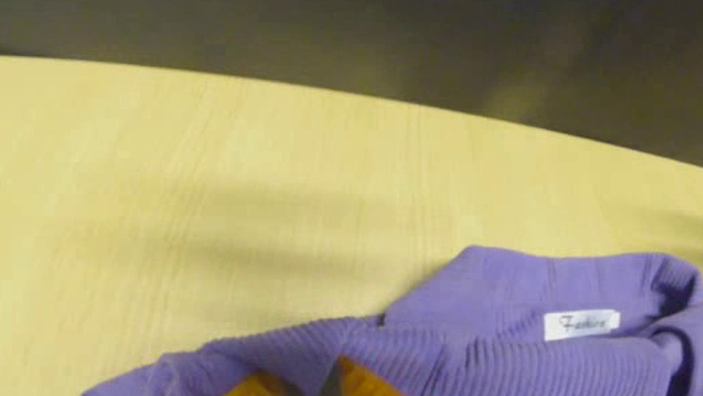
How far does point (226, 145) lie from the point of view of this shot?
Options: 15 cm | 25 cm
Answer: 25 cm
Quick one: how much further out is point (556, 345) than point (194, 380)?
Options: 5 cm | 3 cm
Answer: 3 cm
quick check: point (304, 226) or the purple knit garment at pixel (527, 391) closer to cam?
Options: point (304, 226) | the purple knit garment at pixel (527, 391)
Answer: the purple knit garment at pixel (527, 391)
